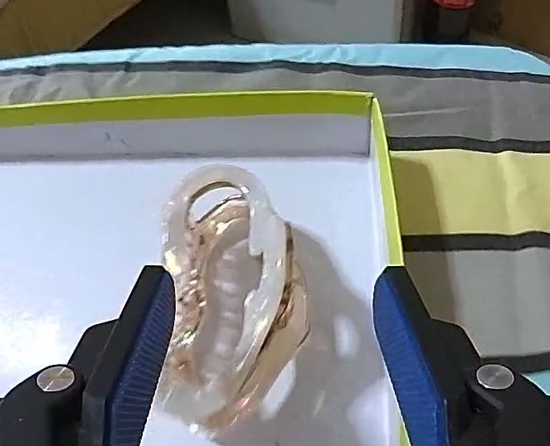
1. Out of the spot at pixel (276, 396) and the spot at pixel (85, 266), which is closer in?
spot at pixel (276, 396)
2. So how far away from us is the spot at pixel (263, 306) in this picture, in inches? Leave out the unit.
5.6
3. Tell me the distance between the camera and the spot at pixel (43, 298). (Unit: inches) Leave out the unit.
7.4
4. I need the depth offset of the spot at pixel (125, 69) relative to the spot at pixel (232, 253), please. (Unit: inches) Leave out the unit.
4.0
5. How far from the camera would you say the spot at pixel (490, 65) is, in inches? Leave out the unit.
9.8
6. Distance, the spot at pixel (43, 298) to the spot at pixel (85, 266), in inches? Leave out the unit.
0.9
